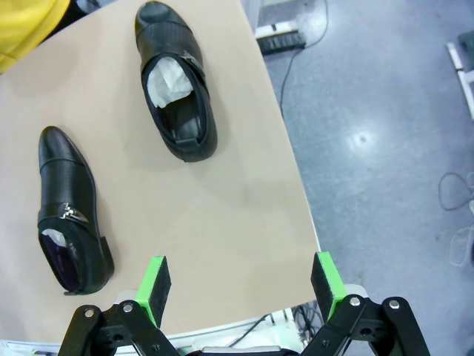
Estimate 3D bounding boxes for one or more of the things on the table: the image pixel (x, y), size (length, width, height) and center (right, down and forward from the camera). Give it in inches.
- black leather shoe: [80, 259]; [10.2, 3.0, 3.8]; [-9.9, 1.6, 13.7] in

